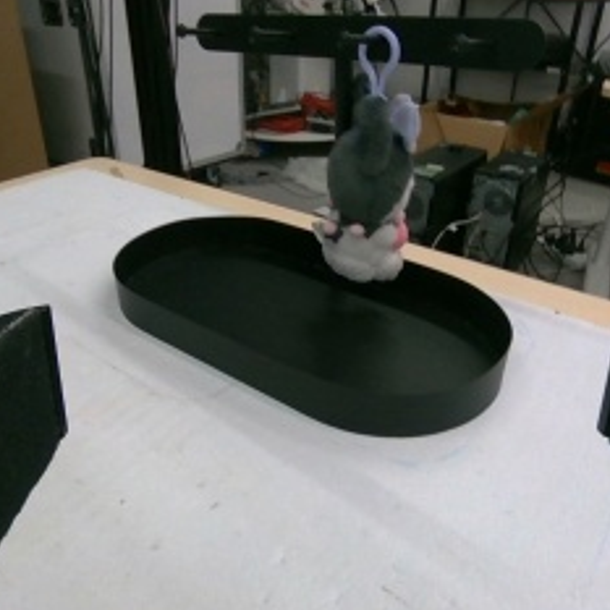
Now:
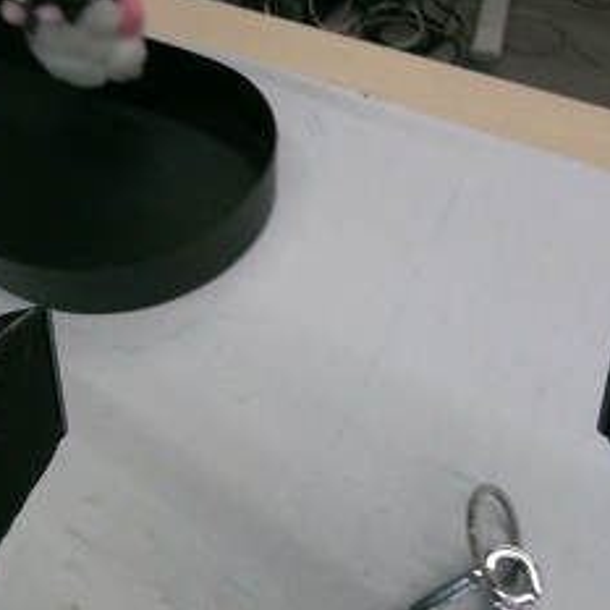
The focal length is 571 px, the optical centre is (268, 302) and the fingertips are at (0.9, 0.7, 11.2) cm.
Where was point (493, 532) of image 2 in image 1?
out of view
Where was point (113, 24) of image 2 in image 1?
[391, 241]
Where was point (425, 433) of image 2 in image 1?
out of view
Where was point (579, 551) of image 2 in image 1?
out of view
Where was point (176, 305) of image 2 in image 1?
[438, 438]
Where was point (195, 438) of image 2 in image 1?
[476, 534]
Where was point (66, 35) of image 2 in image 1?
[360, 244]
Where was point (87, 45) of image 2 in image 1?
[370, 253]
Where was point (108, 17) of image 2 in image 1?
[390, 236]
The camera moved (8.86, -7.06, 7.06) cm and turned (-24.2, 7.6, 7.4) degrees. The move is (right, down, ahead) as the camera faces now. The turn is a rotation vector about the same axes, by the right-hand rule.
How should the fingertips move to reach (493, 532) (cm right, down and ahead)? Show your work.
In image 1: out of view, so can't triangulate
Estimated depth ~ 18.8 cm
Right of the camera = (x - centre x) * depth / focal length = (493 - 268) * 18.8 / 571 = 7.4 cm
Down from the camera = (y - centre y) * depth / focal length = (532 - 302) * 18.8 / 571 = 7.6 cm
From the fingertips = (right, down, depth) - fingertips = (7.4, 7.6, 18.8) - (0.9, 0.7, 11.2) = (6.5, 6.9, 7.6) cm
Would closing now pinch that exact spot? no
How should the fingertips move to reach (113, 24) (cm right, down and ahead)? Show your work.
In image 1: (391, 241)
Lens distortion: small
Without the rotation = (391, 241) rotated by (24.2, -7.6, -7.4) degrees = (298, -41)
Parallax in x = 298 - 113 = 185 px
Pixels from centre = 298 - 268 = 30 px
Depth = (focal length * move right - pixels from centre * move ahead) / parallax = (571 * 8.86 - 30 * 7.06) / 185 = (5059.06 - 211.8) / 185 = 4847.26 / 185 = 26.2 cm
Right of the camera ~ -7.2 cm
Down from the camera ~ -12.9 cm
From the fingertips = (right, down, depth) - fingertips = (-7.2, -12.9, 26.2) - (0.9, 0.7, 11.2) = (-8.1, -13.6, 15.0) cm
Would closing now pinch that exact spot? no
